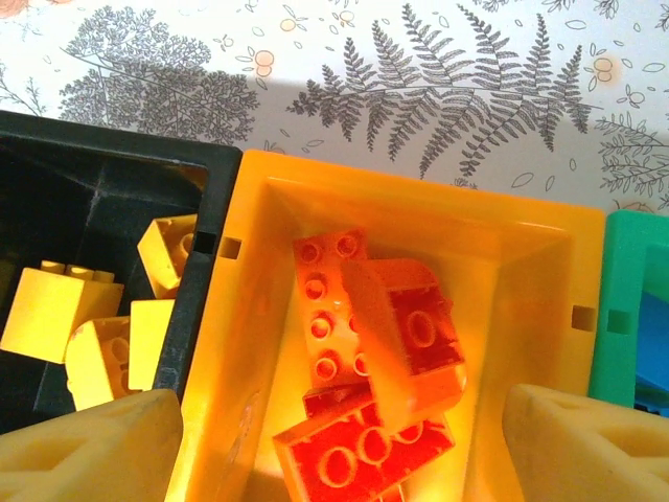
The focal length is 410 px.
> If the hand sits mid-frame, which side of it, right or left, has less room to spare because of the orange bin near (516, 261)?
right
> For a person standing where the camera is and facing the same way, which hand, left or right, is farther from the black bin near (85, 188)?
right
